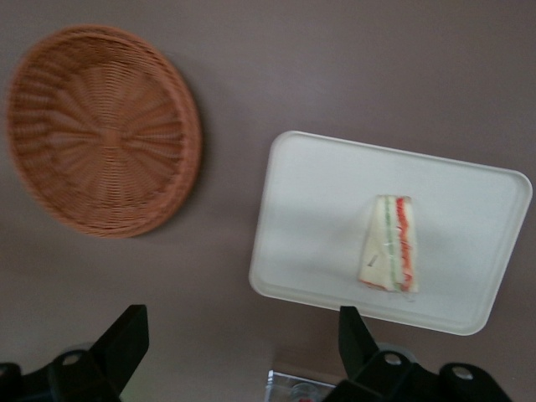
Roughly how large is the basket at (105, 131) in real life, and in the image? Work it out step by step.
Real span: about 28.8 cm
Opposite edges: (104, 27), (104, 236)
Span in the image = 236 - 27 = 209 px
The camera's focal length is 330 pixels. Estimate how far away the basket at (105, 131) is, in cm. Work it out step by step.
Depth = focal length * real span / span in the image = 330 * 28.8 / 209 = 45.5 cm
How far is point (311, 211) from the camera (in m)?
0.498
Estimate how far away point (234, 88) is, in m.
0.473
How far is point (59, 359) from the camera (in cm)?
10.3
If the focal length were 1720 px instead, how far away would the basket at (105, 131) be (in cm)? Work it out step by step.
Depth = focal length * real span / span in the image = 1720 * 28.8 / 209 = 237.0 cm
